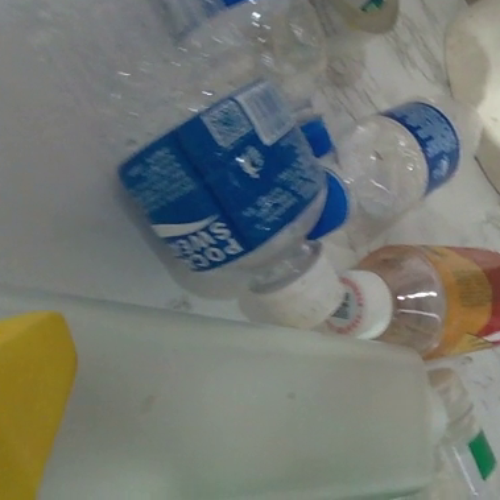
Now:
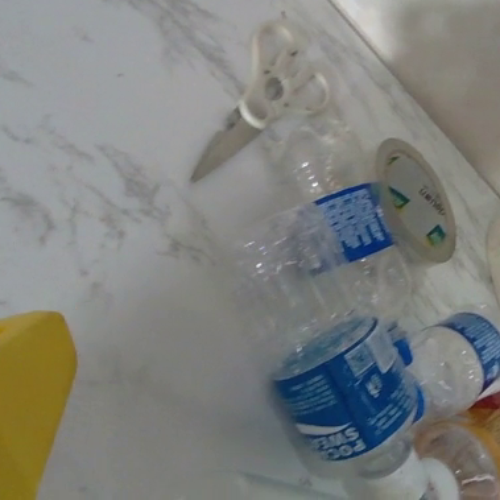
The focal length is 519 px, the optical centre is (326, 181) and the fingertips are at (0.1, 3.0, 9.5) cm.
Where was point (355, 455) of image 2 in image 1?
[230, 261]
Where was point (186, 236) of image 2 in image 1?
out of view
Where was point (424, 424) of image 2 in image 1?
[358, 237]
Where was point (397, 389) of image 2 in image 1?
[289, 169]
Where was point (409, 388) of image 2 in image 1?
[310, 170]
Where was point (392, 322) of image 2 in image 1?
[303, 99]
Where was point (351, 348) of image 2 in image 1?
[213, 108]
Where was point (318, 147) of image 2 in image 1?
out of view
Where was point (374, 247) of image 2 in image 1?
out of view
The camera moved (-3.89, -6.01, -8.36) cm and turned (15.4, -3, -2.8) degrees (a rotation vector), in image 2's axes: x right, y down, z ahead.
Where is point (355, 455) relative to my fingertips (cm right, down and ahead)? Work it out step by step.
In image 1: (230, 261)
Lens distortion: small
Without the rotation = (230, 261) rotated by (-15.4, 3, 2.8) degrees = (244, 408)
Parallax in x = 244 - 355 = -111 px
Pixels from centre = 244 - 326 = -82 px
Depth = (focal length * move right - pixels from centre * move ahead) / parallax = (519 * (-3.89) - (-82) * (-8.36)) / (-111) = (-2018.91 - 685.52) / (-111) = -2704.43 / (-111) = 24.4 cm
Right of the camera ~ 1.4 cm
Down from the camera ~ 13.1 cm
From the fingertips = (right, down, depth) - fingertips = (1.4, 13.1, 24.4) - (0.1, 3.0, 9.5) = (1.3, 10.1, 14.9) cm
If I closed now, would that point be between the fingertips? no
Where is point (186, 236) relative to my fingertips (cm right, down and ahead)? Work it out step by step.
In image 1: out of view, so can't triangulate
Depth by eye ~ 27.6 cm
Right of the camera = (x - centre x) * depth / focal length = (186 - 326) * 27.6 / 519 = -7.4 cm
Down from the camera = (y - centre y) * depth / focal length = (236 - 181) * 27.6 / 519 = 2.9 cm
From the fingertips = (right, down, depth) - fingertips = (-7.4, 2.9, 27.6) - (0.1, 3.0, 9.5) = (-7.5, -0.1, 18.1) cm
If I closed now, would that point be between the fingertips? no
